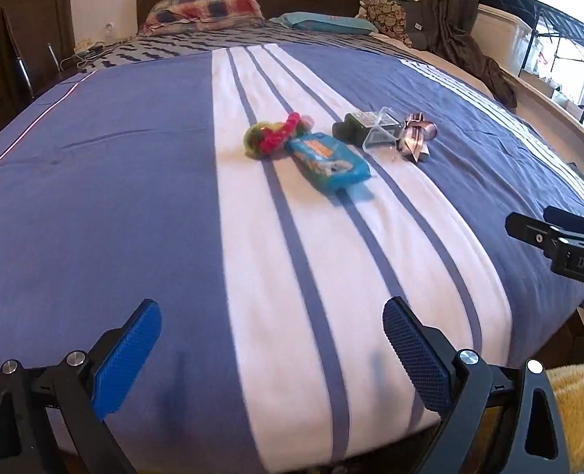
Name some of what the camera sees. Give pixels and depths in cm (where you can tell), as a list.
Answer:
- blue snack wrapper (328, 159): 23.0 cm
- clear plastic box (386, 135)
- yellow rug (571, 403)
- striped ribbon-like wrapper (417, 138): 26.6 cm

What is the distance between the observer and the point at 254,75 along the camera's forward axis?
17.92 inches

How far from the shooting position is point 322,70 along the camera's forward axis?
1.653 feet

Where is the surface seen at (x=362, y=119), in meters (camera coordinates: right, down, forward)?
(0.082, -0.133, 0.284)

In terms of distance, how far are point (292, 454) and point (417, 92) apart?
2.140 feet

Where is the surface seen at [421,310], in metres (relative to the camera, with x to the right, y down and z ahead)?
(0.082, 0.047, 0.156)

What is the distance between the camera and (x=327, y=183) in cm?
21.5

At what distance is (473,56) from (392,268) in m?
1.416

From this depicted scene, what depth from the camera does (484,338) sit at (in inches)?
5.91

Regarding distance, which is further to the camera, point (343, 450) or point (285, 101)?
point (285, 101)

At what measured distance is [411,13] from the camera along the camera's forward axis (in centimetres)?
108.8

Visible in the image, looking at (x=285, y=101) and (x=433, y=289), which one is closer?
(x=433, y=289)

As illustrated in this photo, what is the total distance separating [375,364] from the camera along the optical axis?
5.39 inches

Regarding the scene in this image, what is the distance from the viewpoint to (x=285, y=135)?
24.8 centimetres

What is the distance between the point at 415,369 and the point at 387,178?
7.79 inches

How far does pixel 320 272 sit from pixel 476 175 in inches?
9.46

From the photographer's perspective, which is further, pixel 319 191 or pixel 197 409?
pixel 319 191

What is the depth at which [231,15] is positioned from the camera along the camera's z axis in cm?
103.5
